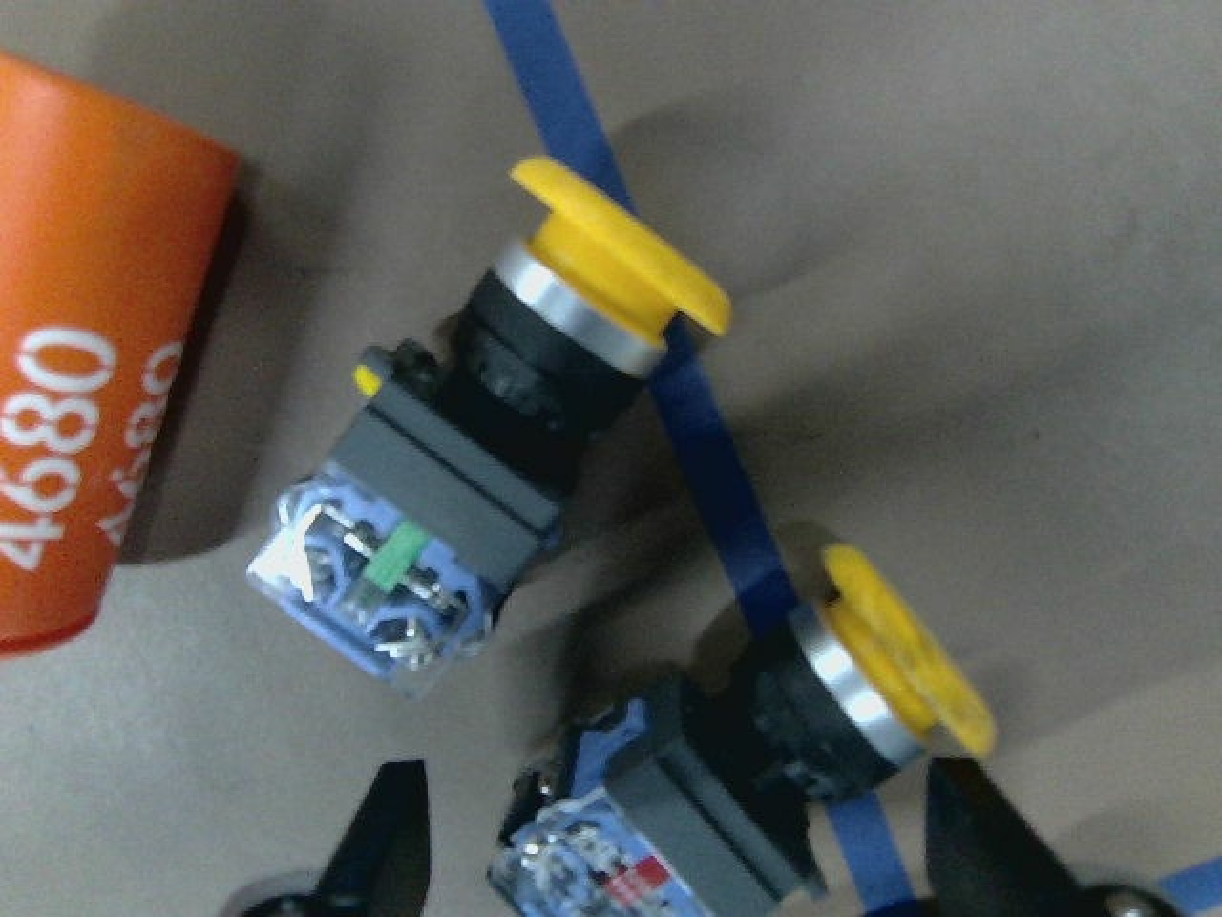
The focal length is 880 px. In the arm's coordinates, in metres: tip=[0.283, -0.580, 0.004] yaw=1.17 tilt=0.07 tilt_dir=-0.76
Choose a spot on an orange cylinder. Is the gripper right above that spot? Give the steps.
Orange cylinder: at (117, 191)
Spot straight below the gripper: (684, 779)
Error right in the picture ≈ -0.075 m
Error up in the picture ≈ 0.100 m
Picture right, in the arm's axes = (cos(yaw), sin(yaw)) = (cos(1.17), sin(1.17)) = (0.390, 0.921)
Picture up, in the arm's axes = (-sin(yaw), cos(yaw)) = (-0.921, 0.390)
Move = error right · picture right + error up · picture up = -0.075 · (0.390, 0.921) + 0.100 · (-0.921, 0.390) = (-0.121, -0.030) m
New position = tip + move = (0.283, -0.580) + (-0.121, -0.030) = (0.162, -0.610) m
Distance to move = √((-0.121)² + (-0.030)²) = 0.125 m
Lined up (within 0.02 m)? 0.125 ≥ 0.02, so no
